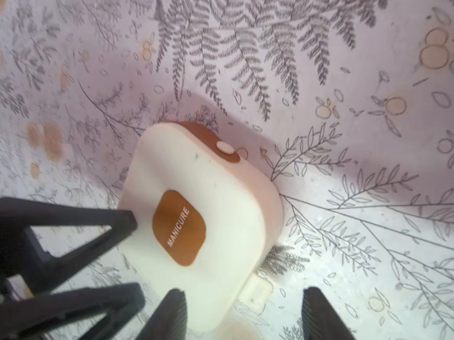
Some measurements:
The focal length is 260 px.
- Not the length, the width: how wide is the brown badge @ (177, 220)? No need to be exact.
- 4 centimeters
